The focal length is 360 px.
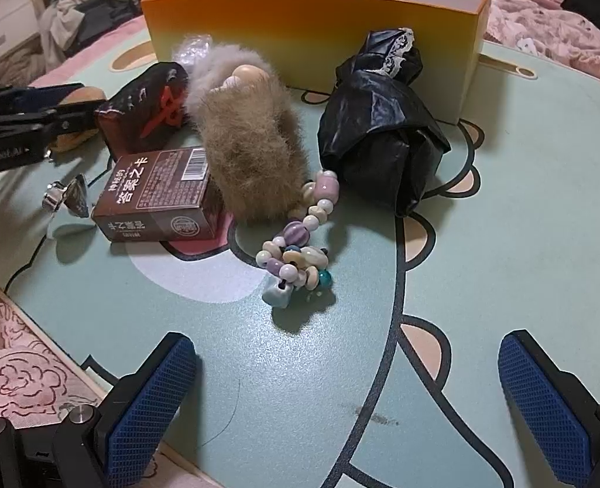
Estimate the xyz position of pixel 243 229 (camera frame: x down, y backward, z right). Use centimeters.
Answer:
(-0.6, -15.2, -2.4)

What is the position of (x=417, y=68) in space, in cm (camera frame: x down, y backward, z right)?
(-7.9, -14.2, 5.1)

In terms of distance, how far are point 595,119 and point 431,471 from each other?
0.25 m

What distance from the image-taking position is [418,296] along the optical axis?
12.4cm

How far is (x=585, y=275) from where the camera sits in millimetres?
116

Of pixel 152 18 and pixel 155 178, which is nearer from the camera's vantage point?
pixel 155 178

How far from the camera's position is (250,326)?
4.94 inches

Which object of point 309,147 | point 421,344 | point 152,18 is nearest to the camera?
point 421,344

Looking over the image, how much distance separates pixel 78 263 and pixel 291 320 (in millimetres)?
111

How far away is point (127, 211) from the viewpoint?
140 mm

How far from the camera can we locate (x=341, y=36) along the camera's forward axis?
17.1cm

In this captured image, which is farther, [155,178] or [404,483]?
[155,178]

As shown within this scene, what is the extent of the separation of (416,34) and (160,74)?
140 millimetres

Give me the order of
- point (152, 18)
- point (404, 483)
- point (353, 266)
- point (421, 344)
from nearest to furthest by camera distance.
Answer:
1. point (404, 483)
2. point (421, 344)
3. point (353, 266)
4. point (152, 18)

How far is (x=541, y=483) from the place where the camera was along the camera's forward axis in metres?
0.08

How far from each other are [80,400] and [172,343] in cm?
5.2

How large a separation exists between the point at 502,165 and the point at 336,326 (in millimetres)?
120

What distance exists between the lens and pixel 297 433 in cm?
10.1

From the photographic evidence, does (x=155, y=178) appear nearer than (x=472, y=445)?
No

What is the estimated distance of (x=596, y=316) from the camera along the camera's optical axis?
10.5 cm

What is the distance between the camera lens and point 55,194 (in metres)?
0.14

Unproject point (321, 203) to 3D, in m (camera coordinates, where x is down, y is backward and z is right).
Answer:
(-0.015, -0.129, 0.008)

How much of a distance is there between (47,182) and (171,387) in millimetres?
188
